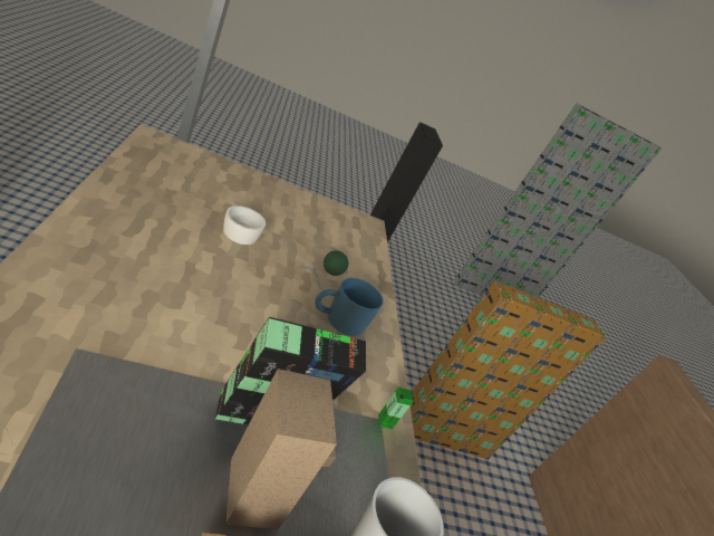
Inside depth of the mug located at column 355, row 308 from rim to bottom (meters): 0.061
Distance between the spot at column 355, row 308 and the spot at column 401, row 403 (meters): 0.176
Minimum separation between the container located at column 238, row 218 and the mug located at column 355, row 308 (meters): 0.174
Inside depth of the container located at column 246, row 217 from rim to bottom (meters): 0.029
